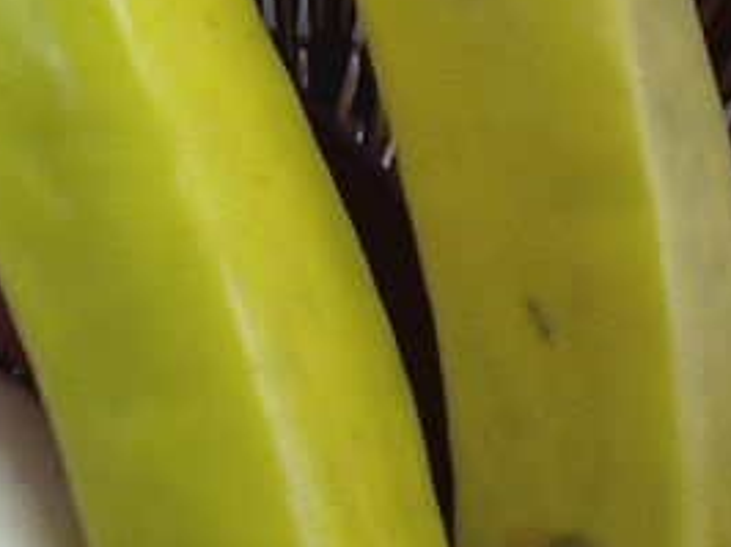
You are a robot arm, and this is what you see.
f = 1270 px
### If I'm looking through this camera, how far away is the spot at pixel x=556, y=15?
0.122 metres

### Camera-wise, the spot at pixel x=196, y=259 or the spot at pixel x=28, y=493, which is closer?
the spot at pixel x=196, y=259

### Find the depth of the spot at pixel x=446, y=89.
0.129 metres

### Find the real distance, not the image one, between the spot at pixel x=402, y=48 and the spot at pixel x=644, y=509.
0.052 metres

